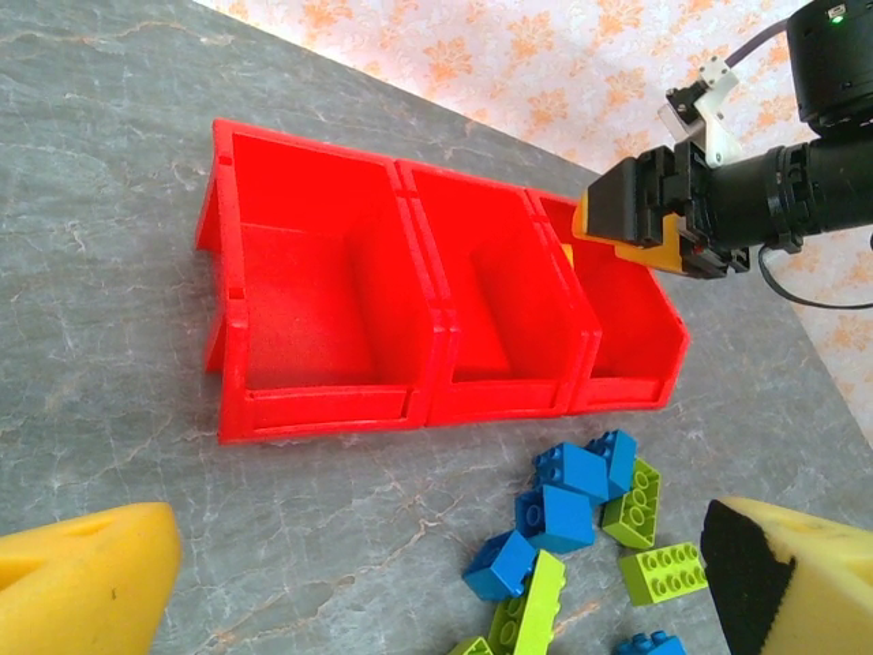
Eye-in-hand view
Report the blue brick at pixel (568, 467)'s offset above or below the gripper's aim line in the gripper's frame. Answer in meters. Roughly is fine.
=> 0.17 meters down.
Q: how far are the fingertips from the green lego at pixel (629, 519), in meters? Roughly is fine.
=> About 0.34 meters.
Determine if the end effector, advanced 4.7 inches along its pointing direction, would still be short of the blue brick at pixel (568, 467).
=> Yep.
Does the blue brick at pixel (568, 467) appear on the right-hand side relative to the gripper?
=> Yep.
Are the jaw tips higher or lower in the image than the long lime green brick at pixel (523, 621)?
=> Higher.
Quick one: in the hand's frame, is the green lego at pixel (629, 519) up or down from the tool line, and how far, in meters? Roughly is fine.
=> 0.22 meters down.
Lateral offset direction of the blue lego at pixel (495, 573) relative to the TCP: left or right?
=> Right.
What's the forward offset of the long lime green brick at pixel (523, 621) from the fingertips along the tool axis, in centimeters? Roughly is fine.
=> About 12 centimeters.
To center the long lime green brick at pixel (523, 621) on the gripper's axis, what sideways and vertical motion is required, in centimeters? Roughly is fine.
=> 5 centimeters right and 20 centimeters down.
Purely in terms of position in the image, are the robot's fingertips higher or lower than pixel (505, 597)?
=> Higher.
